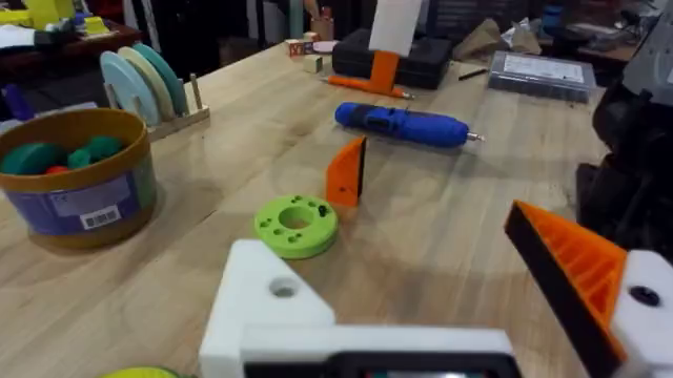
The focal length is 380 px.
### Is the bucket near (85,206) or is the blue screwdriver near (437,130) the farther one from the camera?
The blue screwdriver is more distant.

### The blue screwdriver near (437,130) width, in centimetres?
Looks like 4.5 cm.

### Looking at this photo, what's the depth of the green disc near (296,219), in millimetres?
Its depth is about 427 mm.

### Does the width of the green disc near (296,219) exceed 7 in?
nope

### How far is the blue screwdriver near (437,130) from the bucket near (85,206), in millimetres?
That's roughly 448 mm.

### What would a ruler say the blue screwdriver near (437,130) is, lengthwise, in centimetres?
Around 23.8 cm, longest side.

